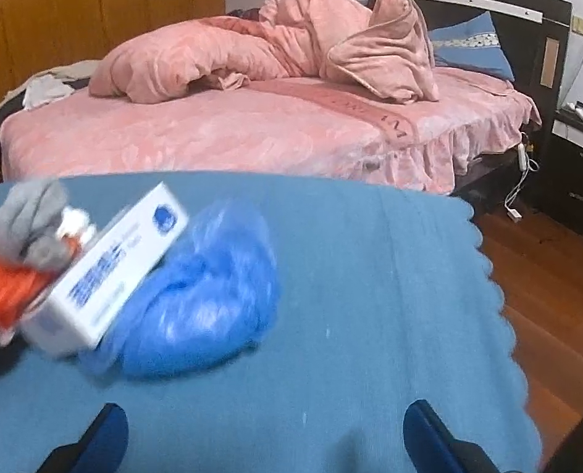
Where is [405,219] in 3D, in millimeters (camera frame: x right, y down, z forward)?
(91, -16, 296)

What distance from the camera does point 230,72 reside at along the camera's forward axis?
981 mm

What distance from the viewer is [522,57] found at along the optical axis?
4.888 feet

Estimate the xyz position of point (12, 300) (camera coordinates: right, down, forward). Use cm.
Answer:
(-12.7, 2.4, 13.7)

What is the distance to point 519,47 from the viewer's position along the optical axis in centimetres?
148.0

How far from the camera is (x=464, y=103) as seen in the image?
42.62 inches

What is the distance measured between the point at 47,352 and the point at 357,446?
0.163 meters

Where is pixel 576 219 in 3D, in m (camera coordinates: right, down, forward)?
(1.251, -0.138, 1.327)

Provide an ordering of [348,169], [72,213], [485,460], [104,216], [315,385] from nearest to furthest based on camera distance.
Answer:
[485,460] → [315,385] → [72,213] → [104,216] → [348,169]

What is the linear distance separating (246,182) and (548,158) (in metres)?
1.571

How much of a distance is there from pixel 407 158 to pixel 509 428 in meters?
0.741

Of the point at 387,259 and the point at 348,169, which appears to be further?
the point at 348,169

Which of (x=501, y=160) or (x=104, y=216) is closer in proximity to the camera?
(x=104, y=216)

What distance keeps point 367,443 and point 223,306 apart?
0.279ft

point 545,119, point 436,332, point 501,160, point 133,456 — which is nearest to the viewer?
point 133,456

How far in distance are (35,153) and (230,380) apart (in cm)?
71.1

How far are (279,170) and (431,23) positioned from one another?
182.9 cm

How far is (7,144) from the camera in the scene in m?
0.896

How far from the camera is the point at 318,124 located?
70.9 centimetres

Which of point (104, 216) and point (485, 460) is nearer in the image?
point (485, 460)

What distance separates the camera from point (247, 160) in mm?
563

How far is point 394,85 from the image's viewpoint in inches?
35.32

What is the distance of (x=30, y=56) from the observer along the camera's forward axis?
2.119 metres
